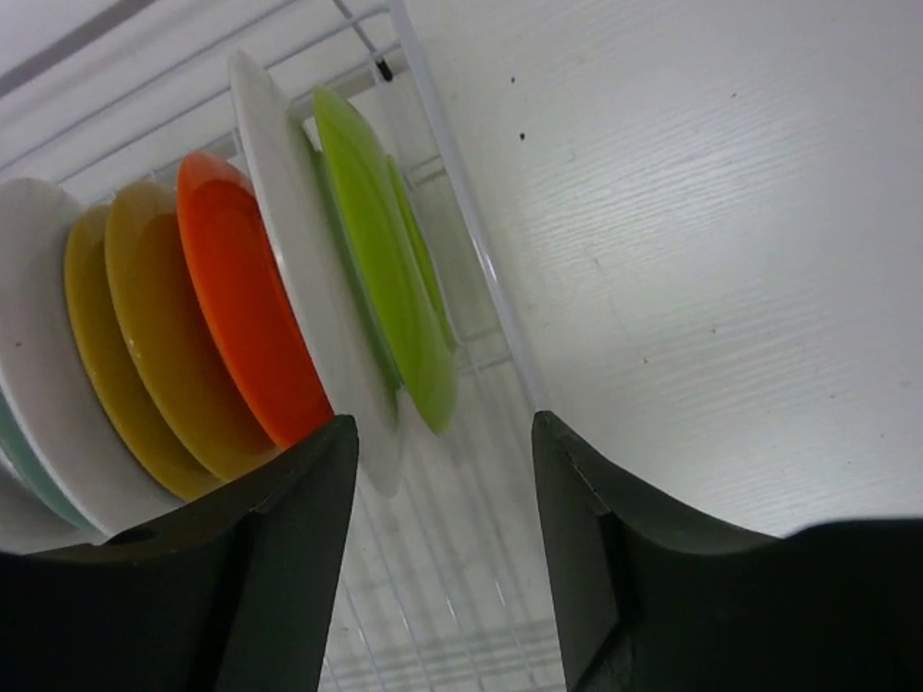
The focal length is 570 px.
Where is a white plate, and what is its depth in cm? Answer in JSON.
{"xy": [296, 245], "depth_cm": 15.3}
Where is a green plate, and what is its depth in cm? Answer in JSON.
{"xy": [390, 274], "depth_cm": 18.5}
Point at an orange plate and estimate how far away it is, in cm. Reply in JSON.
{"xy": [245, 310], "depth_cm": 20.3}
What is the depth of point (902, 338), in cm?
26.9
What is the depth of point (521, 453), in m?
0.320
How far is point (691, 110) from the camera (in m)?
0.280
